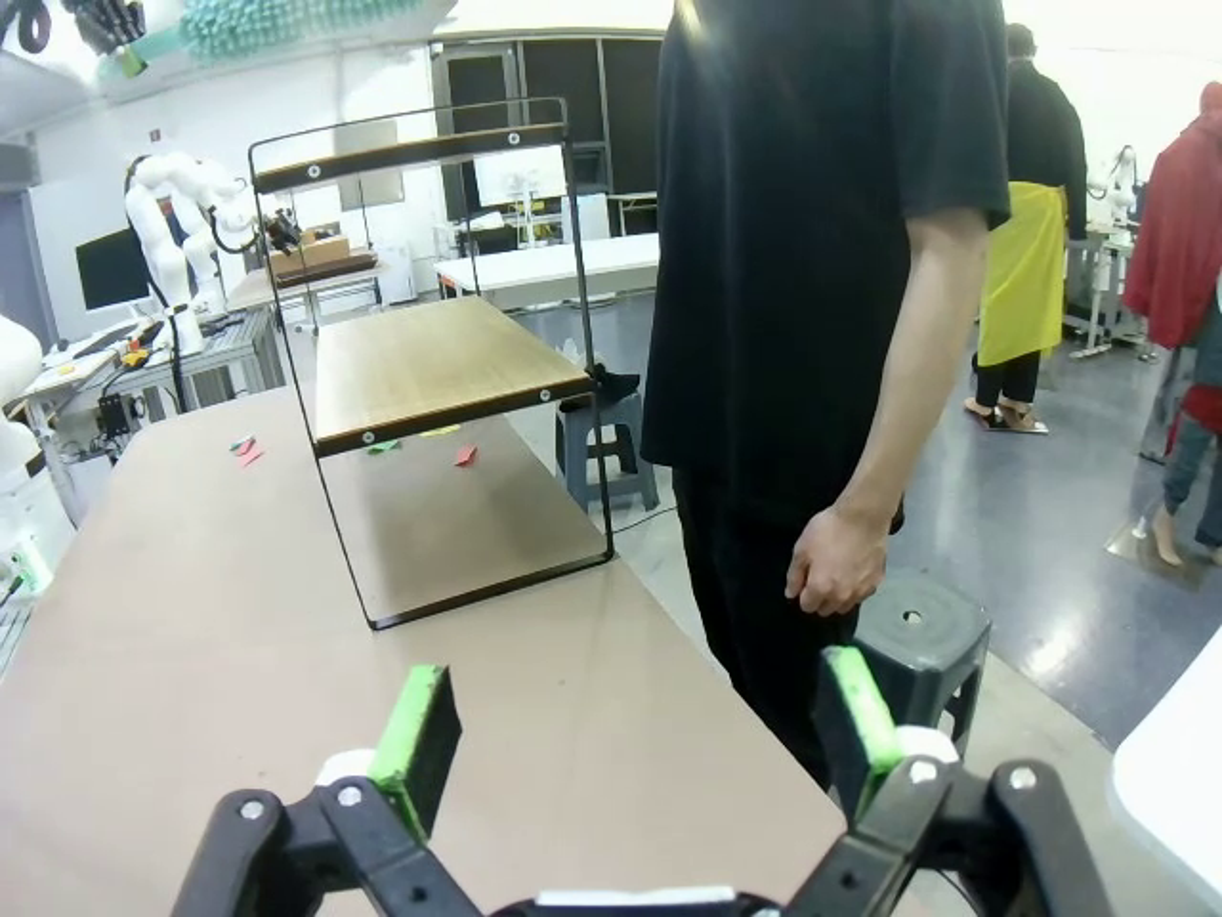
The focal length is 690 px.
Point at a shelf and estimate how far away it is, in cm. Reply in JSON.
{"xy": [430, 363], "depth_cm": 58.0}
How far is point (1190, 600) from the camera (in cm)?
163.5
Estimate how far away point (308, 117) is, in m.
5.468
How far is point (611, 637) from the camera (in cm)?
48.8
